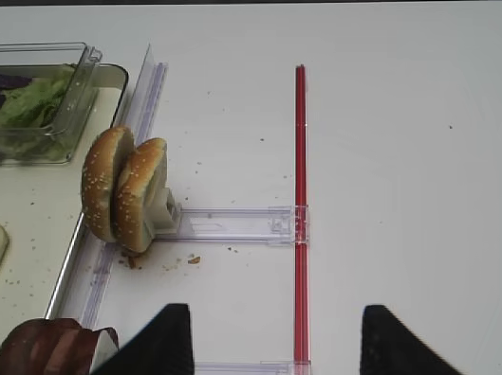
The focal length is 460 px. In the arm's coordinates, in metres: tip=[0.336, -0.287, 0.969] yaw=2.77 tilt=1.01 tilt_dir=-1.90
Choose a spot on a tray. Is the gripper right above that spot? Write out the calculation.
Tray: at (33, 201)
Going straight down, the gripper lands: below the picture
Offset right in the picture ~ -0.232 m
Offset up in the picture ~ 0.211 m
Picture right, in the arm's axes = (cos(yaw), sin(yaw)) = (cos(2.77), sin(2.77)) = (-0.932, 0.363)
Picture up, in the arm's axes = (-sin(yaw), cos(yaw)) = (-0.363, -0.932)
Move = offset right * picture right + offset up * picture up = -0.232 * (-0.932, 0.363) + 0.211 * (-0.363, -0.932) = (0.140, -0.281) m
New position = tip + move = (0.336, -0.287) + (0.140, -0.281) = (0.476, -0.568) m
Length of the move = sqrt(0.140**2 + (-0.281)**2) = 0.314 m
Lined up (within 0.02 m)? 0.314 >= 0.02, so no
